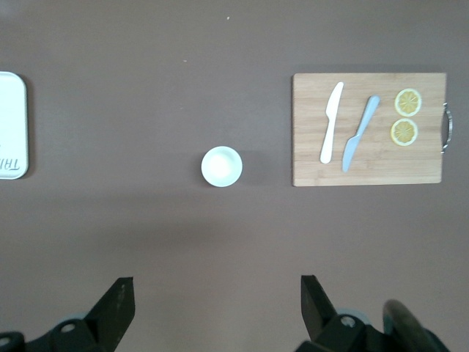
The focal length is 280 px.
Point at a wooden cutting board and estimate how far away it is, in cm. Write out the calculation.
Pixel: (379, 161)
Edge pixels: (292, 129), (440, 129)
Apparent size = 440 - 292 = 148 px
Actual size ≈ 33.1 cm
Distance = focal length × actual size / apparent size = 280 × 33.1 / 148 = 62.6 cm
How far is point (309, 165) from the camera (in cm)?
61.2
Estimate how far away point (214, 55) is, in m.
0.594
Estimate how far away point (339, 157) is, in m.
0.614
